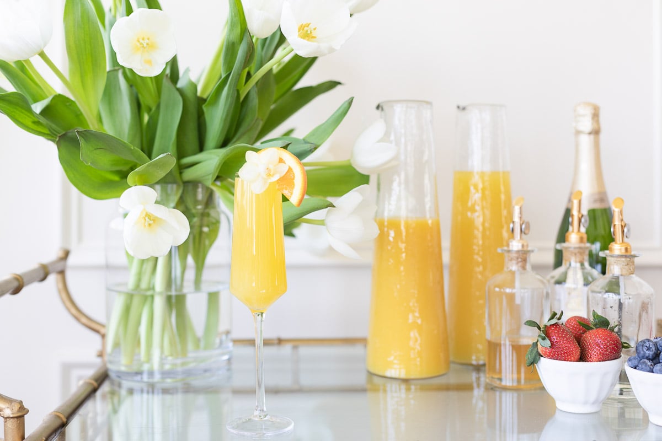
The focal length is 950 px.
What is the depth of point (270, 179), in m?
0.881
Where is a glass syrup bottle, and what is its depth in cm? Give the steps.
Position in the image: (624, 292)
Edges: (616, 198), (632, 394)
Size in pixels = sqrt((632 - 616)^2 + (394 - 198)^2) = 197 px
Real size: about 20.6 cm
Distance = focal length * real size / size in pixels = 950 * 20.6 / 197 = 99.3 cm
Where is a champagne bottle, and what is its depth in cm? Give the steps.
Position in the image: (588, 187)
Edges: (587, 102), (590, 265)
Size in pixels = sqrt((590 - 587)^2 + (265 - 102)^2) = 163 px
Real size: about 19.4 cm
Distance = focal length * real size / size in pixels = 950 * 19.4 / 163 = 113.1 cm
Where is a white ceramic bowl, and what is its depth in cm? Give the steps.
Position in the image: (579, 383)
Edges: (542, 382), (615, 383)
Size in pixels = sqrt((615 - 542)^2 + (383 - 382)^2) = 73 px
Real size: about 7.3 cm
Distance = focal length * real size / size in pixels = 950 * 7.3 / 73 = 95.0 cm
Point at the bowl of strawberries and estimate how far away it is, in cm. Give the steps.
Position in the image: (576, 361)
Edges: (560, 312), (595, 411)
Size in pixels = sqrt((595 - 560)^2 + (411 - 312)^2) = 105 px
Real size: about 10.4 cm
Distance = focal length * real size / size in pixels = 950 * 10.4 / 105 = 94.1 cm
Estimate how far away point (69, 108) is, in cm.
98.9
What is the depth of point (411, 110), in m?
1.096
